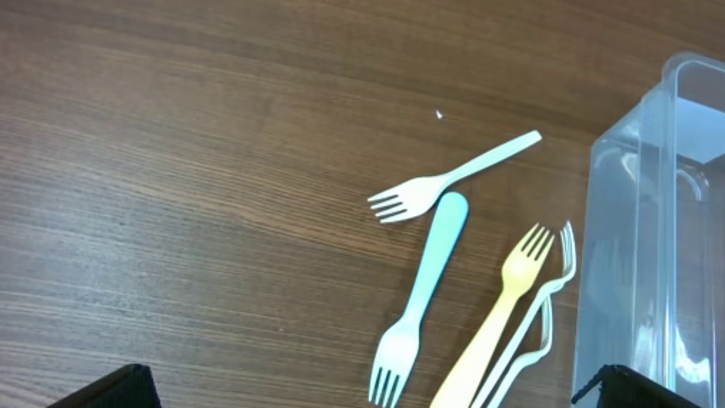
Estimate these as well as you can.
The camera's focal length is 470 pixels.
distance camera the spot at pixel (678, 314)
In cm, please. Around 34.1 centimeters.
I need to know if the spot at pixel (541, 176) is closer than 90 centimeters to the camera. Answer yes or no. Yes
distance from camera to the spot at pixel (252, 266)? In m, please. The camera is 0.307 meters from the spot at pixel (252, 266).
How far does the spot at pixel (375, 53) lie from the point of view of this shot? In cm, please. Approximately 38.2 centimeters.
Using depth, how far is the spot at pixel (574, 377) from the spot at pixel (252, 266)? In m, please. Around 0.234 meters, point to point.
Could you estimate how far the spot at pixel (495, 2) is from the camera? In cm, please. Estimated at 42.2 centimeters.
